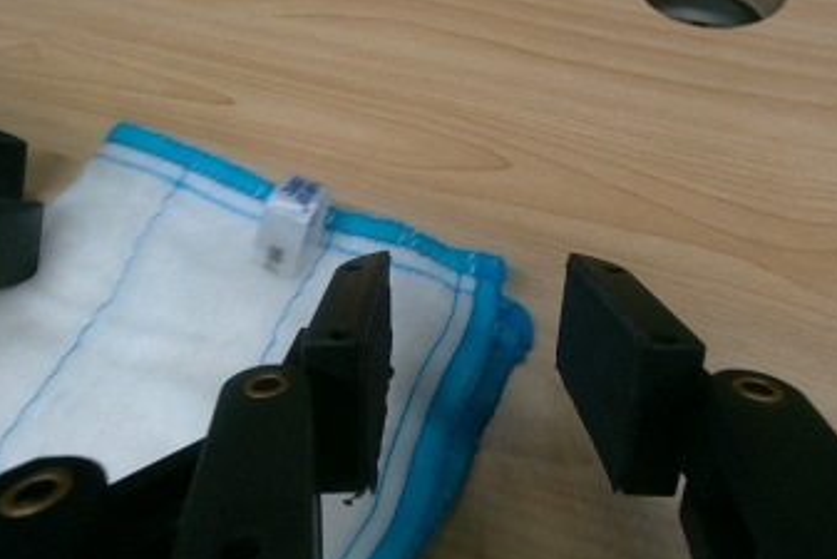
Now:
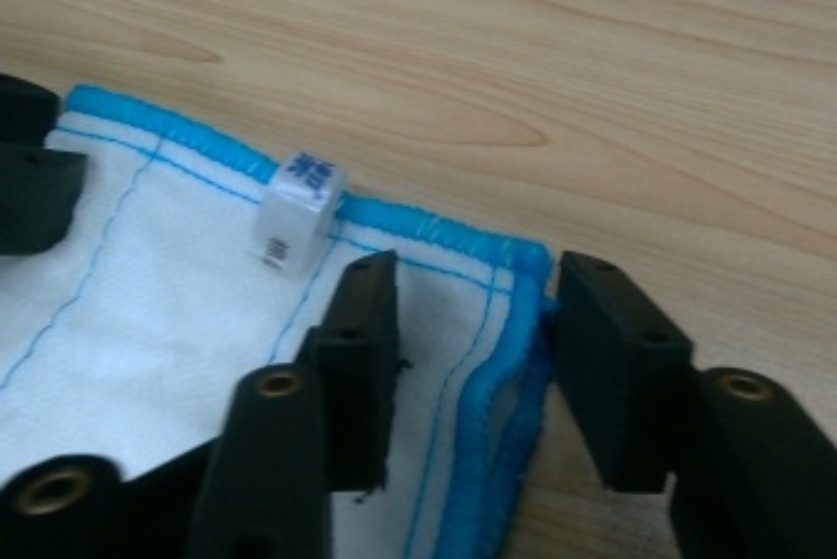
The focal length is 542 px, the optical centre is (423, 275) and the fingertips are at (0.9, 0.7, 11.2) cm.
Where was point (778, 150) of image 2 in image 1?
[705, 168]
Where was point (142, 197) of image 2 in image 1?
[169, 217]
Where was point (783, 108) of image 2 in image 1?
[711, 133]
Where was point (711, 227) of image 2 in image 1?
[645, 234]
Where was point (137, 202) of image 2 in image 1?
[165, 221]
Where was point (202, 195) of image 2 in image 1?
[217, 214]
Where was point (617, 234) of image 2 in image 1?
[565, 242]
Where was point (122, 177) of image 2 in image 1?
[153, 201]
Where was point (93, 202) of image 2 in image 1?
[127, 224]
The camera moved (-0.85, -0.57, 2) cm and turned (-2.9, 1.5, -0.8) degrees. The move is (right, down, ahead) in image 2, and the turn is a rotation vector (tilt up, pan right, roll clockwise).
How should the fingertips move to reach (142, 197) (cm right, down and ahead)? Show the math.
Match in image 1: (169, 217)
Lens distortion: small
Without the rotation = (169, 217) rotated by (2.9, -1.5, 0.8) degrees = (151, 184)
Shift in y = 184 − 197 = -13 px
Pixels from centre = 184 − 275 = -91 px
Depth = (focal length × move down − pixels from centre × move ahead) / shift = (542 × (-0.57) − (-91) × 2) / (-13) = (-308.94 − (-182)) / (-13) = -126.94 / (-13) = 9.8 cm
Right of the camera = (x − centre x) × depth / focal length = (142 − 423) × 9.8 / 542 = -5.1 cm
Down from the camera = (y − centre y) × depth / focal length = (197 − 275) × 9.8 / 542 = -1.4 cm
Offset = (right, down, depth) − fingertips = (-5.1, -1.4, 9.8) − (0.9, 0.7, 11.2) = (-6.0, -2.1, -1.4) cm
Between the fingers? no
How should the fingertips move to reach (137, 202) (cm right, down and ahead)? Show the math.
Match in image 1: (165, 221)
Lens distortion: small
Without the rotation = (165, 221) rotated by (2.9, -1.5, 0.8) degrees = (147, 188)
Shift in y = 188 − 202 = -14 px
Pixels from centre = 188 − 275 = -87 px
Depth = (focal length × move down − pixels from centre × move ahead) / shift = (542 × (-0.57) − (-87) × 2) / (-14) = (-308.94 − (-174)) / (-14) = -134.94 / (-14) = 9.6 cm
Right of the camera = (x − centre x) × depth / focal length = (137 − 423) × 9.6 / 542 = -5.1 cm
Down from the camera = (y − centre y) × depth / focal length = (202 − 275) × 9.6 / 542 = -1.3 cm
Offset = (right, down, depth) − fingertips = (-5.1, -1.3, 9.6) − (0.9, 0.7, 11.2) = (-6.0, -2.0, -1.6) cm
Between the fingers? no
